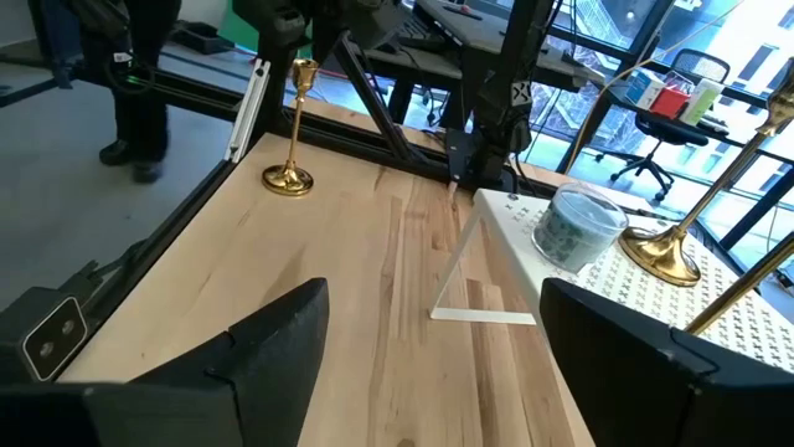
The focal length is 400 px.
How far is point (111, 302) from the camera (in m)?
0.328
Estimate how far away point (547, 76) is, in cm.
108.9
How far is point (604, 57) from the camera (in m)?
3.490
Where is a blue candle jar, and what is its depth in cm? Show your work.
Location: (583, 222)
Opposite edges: (548, 209), (605, 248)
Size in pixels = sqrt((605 - 548)^2 + (248 - 209)^2) = 69 px
Actual size ≈ 4.5 cm
Depth = focal length * actual size / size in pixels = 400 * 4.5 / 69 = 26.1 cm
